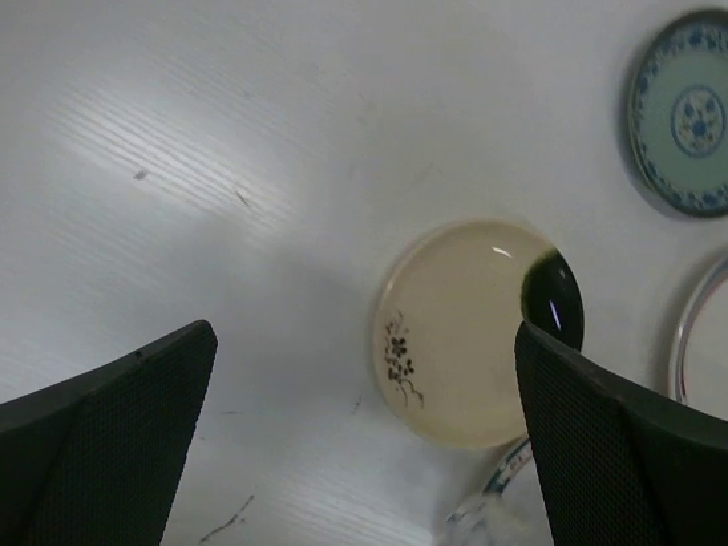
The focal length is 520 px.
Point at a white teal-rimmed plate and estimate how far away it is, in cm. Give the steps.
Position in the image: (708, 101)
Endpoints: (708, 9), (708, 217)
Size in pixels = 217 - 9 = 208 px
Actual size ≈ 14.9 cm
Distance = focal length · actual size / size in pixels = 520 · 14.9 / 208 = 37.2 cm
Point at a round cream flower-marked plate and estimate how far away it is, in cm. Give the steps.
Position in the image: (457, 296)
Endpoints: (410, 426), (536, 232)
Size in pixels = √((536 - 410)² + (426 - 232)²) = 231 px
Actual size ≈ 15.0 cm
Distance = focal length · actual size / size in pixels = 520 · 15.0 / 231 = 33.8 cm
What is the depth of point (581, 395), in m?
0.097
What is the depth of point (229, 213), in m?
0.298
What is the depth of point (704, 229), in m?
0.402
